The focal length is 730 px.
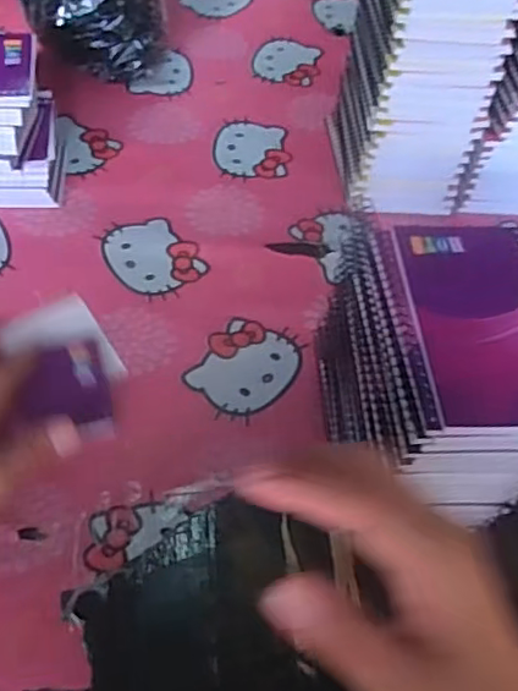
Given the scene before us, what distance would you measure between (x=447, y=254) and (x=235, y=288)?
222mm

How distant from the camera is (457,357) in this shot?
0.377 metres

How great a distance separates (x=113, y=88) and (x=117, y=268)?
0.793 feet

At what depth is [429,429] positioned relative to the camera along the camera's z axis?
35.8cm

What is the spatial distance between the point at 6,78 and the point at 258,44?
0.353 meters

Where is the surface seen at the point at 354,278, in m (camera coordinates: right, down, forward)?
(0.059, -0.042, 0.451)

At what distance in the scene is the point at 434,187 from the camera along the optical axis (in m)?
0.635

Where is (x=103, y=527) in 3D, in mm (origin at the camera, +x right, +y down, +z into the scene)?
(-100, 117, 473)

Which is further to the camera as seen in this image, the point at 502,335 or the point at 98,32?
the point at 98,32

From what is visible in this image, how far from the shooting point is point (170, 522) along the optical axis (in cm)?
48.1

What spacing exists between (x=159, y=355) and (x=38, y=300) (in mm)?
111

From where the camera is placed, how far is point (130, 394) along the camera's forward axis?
529 millimetres

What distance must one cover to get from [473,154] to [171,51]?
13.88 inches

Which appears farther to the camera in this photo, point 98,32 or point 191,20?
point 191,20

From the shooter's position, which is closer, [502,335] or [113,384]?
[502,335]

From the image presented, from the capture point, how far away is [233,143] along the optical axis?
703 mm

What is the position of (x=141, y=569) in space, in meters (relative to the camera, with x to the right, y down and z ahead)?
(-0.074, 0.139, 0.462)

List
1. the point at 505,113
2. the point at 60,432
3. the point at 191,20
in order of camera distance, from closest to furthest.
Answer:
1. the point at 60,432
2. the point at 505,113
3. the point at 191,20

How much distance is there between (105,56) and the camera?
0.712 m

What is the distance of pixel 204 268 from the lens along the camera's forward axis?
23.96 inches

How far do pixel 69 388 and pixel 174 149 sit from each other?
282mm

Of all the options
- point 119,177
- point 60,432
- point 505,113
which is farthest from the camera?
point 119,177

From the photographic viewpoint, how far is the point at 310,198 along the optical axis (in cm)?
66.9
